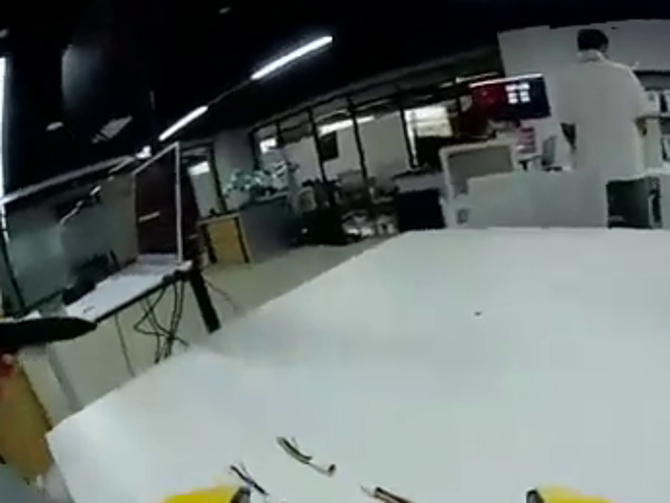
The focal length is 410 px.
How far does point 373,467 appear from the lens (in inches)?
13.38

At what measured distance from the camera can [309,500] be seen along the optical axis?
314 mm

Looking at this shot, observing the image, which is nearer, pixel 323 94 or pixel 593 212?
pixel 593 212

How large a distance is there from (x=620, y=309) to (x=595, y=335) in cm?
9.4

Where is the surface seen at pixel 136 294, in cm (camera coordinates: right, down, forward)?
(-37.0, 6.7, 70.2)

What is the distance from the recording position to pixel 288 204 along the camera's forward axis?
17.396 ft

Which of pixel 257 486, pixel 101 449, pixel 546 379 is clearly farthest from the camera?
pixel 101 449

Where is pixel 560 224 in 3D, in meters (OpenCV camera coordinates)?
(0.657, -0.100, 1.086)

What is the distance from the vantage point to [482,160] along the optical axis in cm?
227.8

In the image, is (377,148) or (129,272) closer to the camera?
(129,272)

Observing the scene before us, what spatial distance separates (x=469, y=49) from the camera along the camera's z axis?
4.644 metres

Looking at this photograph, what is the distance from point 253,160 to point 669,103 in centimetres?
560.3

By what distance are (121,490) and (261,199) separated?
5.239 metres

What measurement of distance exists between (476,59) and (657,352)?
5192 mm

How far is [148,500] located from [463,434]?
13.30 inches

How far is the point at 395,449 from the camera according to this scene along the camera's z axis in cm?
35.6

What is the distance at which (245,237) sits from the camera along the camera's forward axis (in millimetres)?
4851

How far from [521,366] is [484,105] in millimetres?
3286

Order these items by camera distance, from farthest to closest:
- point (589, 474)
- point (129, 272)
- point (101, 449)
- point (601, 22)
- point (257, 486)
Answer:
point (601, 22)
point (129, 272)
point (101, 449)
point (257, 486)
point (589, 474)

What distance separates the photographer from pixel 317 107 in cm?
551.1

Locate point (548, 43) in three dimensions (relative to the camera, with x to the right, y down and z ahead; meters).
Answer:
(2.548, -2.740, 4.201)

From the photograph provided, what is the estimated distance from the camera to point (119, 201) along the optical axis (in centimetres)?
493.2

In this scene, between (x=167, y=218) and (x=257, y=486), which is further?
(x=167, y=218)
